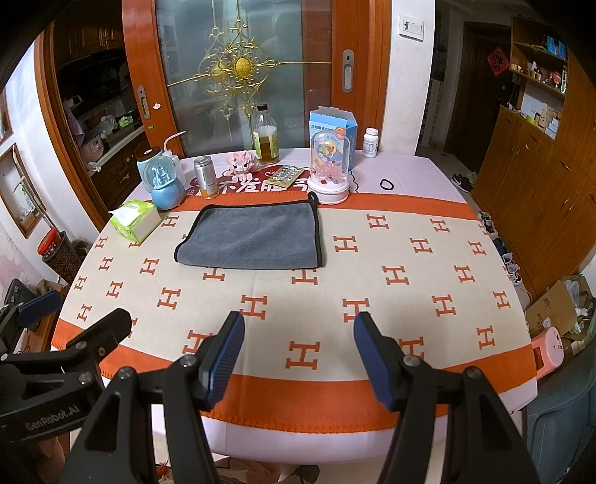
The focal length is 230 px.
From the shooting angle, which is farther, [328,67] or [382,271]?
[328,67]

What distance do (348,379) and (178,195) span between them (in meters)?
0.598

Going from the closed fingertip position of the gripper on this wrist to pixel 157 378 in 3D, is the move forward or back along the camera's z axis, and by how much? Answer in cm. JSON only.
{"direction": "back", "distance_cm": 5.7}

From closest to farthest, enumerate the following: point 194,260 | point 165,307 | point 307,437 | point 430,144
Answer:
point 307,437 → point 165,307 → point 194,260 → point 430,144

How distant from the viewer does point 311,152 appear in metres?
0.483

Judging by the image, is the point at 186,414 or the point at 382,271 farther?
the point at 382,271

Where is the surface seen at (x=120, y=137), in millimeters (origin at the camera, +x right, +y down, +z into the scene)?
(-1410, -940, 1197)

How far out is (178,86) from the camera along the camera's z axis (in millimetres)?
587

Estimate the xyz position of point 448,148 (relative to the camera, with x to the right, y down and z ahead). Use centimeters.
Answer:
(227.9, -163.9, 264.5)

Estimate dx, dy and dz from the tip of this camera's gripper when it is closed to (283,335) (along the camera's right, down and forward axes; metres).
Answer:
(-0.025, 0.088, 0.213)

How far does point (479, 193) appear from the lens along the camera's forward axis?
168.1 cm

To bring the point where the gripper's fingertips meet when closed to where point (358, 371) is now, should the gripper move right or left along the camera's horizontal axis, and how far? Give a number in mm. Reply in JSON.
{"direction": "right", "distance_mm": 88}

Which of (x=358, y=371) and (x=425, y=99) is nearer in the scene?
(x=358, y=371)

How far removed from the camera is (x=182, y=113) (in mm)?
682

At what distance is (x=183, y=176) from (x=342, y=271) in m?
0.571

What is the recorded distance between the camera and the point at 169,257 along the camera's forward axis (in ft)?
1.484

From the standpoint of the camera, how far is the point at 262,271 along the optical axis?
0.422 m

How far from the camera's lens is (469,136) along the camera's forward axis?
2085mm

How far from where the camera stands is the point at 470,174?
213.0 cm

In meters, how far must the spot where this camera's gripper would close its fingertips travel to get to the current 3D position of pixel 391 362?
0.061

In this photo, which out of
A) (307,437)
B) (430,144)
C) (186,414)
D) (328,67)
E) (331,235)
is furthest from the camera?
(430,144)

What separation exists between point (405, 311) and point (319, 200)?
32.3cm

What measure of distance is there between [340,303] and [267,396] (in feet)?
0.635

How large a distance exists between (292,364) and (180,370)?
0.265 m

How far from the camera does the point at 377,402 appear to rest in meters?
0.266

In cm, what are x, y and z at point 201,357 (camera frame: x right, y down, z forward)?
(-4.2, 4.4, 8.6)

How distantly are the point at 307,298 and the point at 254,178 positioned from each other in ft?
1.386
